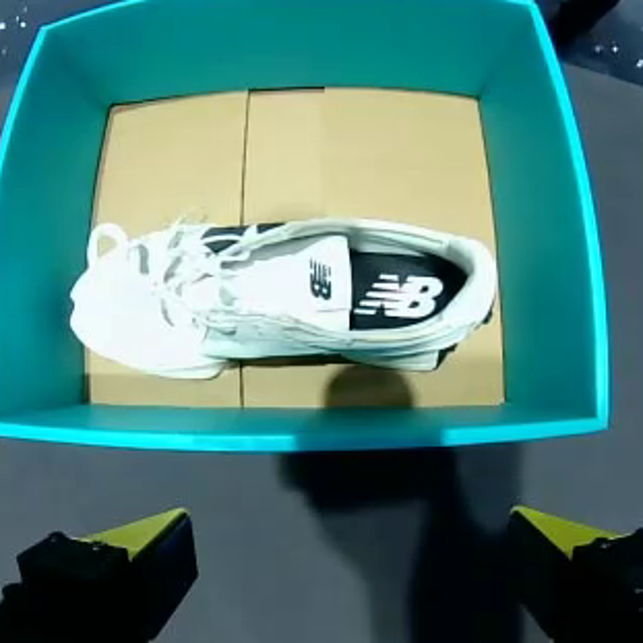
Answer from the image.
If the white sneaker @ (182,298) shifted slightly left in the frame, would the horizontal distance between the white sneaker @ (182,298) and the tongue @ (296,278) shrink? no
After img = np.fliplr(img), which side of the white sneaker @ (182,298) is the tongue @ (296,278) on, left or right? left
